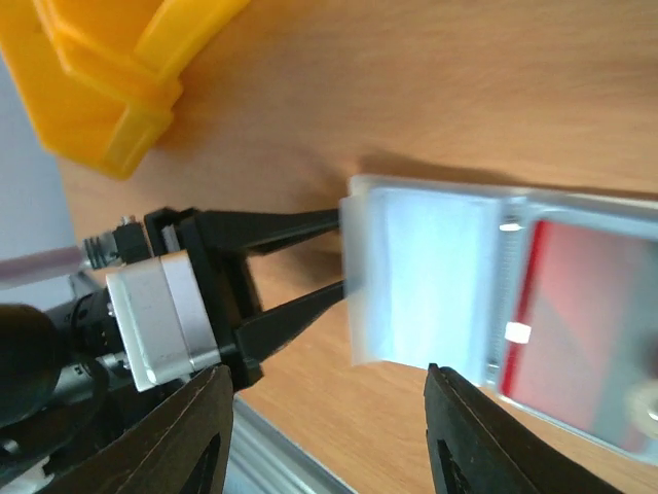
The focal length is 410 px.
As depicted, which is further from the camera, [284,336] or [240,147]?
[240,147]

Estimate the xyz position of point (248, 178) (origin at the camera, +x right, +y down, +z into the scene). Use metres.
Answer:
(-0.055, -0.046, 0.285)

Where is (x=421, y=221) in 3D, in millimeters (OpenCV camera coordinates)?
(44, -10, 189)

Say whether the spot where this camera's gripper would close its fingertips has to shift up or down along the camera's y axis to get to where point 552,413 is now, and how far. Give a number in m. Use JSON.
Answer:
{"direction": "down", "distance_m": 0.040}

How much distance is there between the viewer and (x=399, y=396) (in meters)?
0.249

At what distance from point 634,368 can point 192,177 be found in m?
0.310

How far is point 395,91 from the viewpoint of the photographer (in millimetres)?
190

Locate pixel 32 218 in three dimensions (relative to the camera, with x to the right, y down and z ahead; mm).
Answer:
(-463, -40, 630)

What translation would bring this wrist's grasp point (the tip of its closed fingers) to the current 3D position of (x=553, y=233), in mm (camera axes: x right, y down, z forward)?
(86, -38, 58)

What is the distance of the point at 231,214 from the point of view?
19.7 cm

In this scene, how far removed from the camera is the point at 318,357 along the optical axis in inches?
11.54

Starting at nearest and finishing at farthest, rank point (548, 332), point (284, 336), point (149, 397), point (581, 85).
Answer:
point (581, 85) < point (548, 332) < point (284, 336) < point (149, 397)

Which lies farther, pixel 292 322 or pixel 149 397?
pixel 149 397

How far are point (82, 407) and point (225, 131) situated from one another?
195mm

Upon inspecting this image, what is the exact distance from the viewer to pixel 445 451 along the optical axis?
3.20 inches

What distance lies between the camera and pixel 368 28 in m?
0.190

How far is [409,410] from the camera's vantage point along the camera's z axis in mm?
247

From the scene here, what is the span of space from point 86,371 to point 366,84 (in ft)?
0.673

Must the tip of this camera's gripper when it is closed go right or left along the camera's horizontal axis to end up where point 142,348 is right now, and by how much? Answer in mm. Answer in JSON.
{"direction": "left", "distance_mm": 63}

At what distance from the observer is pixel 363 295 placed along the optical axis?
21.8cm

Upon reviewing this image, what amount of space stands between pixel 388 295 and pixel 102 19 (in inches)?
9.43

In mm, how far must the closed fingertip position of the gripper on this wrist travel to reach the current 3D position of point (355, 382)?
189

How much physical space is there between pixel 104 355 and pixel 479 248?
193 mm

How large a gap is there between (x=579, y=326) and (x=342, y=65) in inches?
6.31

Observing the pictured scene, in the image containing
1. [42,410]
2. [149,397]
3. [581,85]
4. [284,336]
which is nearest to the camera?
[581,85]

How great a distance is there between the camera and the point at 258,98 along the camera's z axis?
0.254 m

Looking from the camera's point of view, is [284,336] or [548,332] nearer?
[548,332]
